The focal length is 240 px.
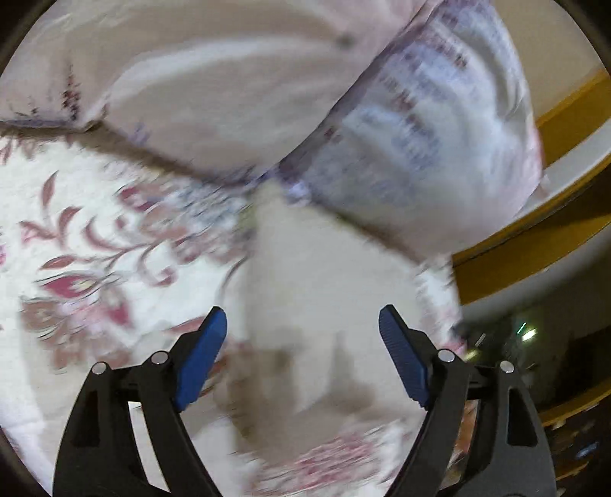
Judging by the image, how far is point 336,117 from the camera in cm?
19.4

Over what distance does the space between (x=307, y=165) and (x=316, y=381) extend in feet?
0.709

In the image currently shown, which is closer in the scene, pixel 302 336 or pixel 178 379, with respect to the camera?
pixel 178 379

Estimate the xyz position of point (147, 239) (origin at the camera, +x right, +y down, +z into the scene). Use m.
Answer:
(-0.130, -0.010, 0.163)

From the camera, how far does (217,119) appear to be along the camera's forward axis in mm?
158

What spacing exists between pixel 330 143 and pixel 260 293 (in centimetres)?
15.8

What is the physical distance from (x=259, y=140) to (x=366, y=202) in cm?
14.5

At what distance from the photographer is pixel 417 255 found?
399 millimetres

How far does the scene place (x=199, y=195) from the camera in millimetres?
209

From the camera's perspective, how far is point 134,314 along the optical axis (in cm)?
13.4

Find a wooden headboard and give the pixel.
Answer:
(535,245)

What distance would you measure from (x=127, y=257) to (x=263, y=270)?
0.124 m

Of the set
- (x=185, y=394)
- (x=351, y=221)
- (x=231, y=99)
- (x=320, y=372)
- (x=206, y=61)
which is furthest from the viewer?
(x=351, y=221)

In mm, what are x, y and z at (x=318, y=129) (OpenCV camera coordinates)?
(13, -118, 204)

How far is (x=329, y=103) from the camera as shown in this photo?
184mm

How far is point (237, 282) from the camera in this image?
0.196 m

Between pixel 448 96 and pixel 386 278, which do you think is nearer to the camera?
pixel 448 96

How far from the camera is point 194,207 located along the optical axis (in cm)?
20.2
